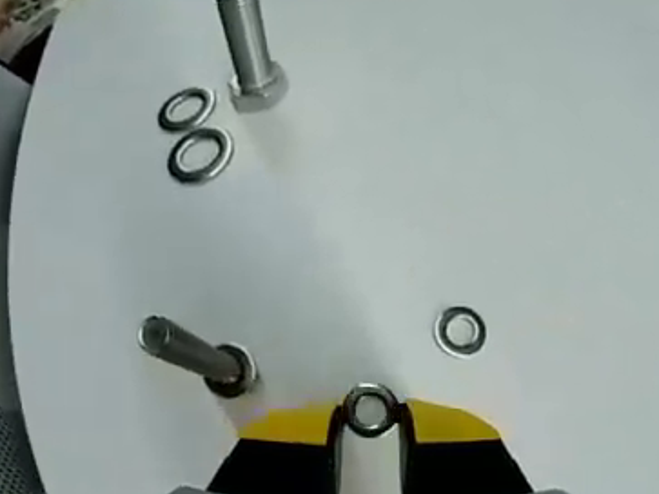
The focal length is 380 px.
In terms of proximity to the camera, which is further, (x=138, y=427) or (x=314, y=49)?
(x=314, y=49)

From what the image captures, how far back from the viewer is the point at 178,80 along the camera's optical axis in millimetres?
218

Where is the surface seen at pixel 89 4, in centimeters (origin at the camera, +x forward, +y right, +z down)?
(33.1, -29.7, -28.8)

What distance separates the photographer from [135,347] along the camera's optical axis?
0.465 feet

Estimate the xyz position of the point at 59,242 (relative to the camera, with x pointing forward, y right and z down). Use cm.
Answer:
(17.0, -14.5, -0.1)

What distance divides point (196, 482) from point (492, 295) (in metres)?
0.133

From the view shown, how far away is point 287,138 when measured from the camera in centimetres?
18.4

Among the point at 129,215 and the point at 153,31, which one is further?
the point at 153,31

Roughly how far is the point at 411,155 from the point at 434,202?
1.09 inches

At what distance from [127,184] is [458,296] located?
169mm

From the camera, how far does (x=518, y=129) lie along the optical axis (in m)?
0.177

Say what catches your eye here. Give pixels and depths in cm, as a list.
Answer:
- tall bolt (247,40): 16.2 cm
- small washer (369,409): 12.5 cm
- round white table (618,126): 17.6 cm

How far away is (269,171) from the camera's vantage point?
0.175 m

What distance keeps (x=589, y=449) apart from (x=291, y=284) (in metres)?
0.135

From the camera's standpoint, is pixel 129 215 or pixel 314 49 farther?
pixel 314 49

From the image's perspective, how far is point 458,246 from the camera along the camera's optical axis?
15.0 centimetres

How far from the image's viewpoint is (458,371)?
5.04 inches

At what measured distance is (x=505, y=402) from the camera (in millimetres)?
121
